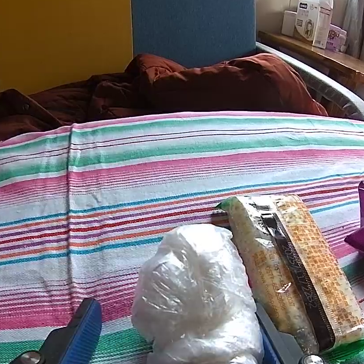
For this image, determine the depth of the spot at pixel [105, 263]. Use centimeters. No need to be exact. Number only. 13
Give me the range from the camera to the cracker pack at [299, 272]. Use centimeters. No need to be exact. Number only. 12
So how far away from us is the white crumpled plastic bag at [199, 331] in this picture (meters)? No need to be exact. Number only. 0.08
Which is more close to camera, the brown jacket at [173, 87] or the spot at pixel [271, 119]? spot at pixel [271, 119]
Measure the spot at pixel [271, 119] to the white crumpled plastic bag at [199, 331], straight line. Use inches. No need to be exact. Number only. 10
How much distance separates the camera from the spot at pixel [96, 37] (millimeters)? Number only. 626
